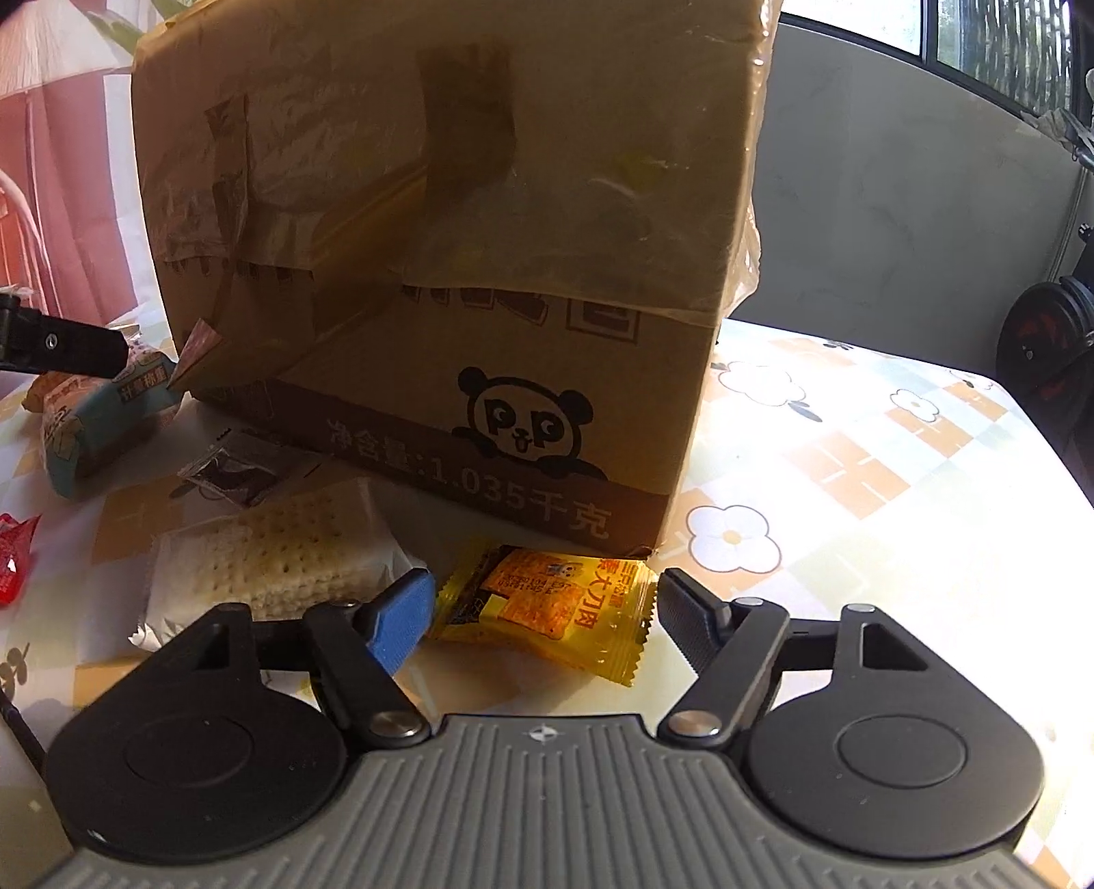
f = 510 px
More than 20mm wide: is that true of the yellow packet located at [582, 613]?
yes
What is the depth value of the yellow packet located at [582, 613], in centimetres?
Approximately 13.8cm.
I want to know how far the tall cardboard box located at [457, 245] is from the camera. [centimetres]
It's about 13.2cm away.
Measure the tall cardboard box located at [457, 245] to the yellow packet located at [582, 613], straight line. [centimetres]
Around 10.8cm.
